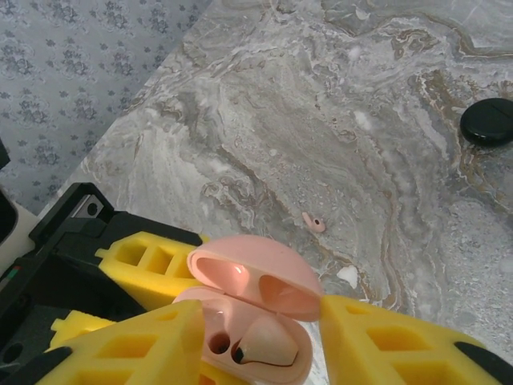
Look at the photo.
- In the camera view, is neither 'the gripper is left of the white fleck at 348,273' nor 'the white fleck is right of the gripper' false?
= yes
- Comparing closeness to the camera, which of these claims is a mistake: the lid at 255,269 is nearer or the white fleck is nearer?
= the white fleck is nearer
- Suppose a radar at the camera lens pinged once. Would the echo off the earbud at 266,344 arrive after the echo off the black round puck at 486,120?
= no
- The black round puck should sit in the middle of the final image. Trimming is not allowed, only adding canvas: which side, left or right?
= right
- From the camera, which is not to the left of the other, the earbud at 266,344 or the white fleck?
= the white fleck
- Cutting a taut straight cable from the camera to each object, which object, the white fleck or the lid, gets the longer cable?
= the white fleck
